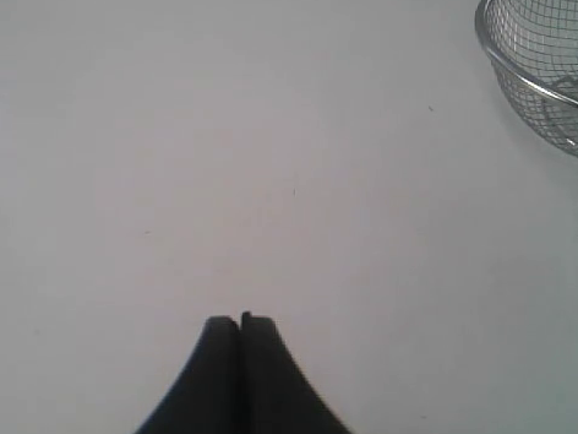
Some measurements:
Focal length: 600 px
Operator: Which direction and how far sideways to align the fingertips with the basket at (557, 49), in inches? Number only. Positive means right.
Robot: 9.1
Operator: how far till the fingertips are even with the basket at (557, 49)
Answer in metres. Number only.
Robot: 0.342
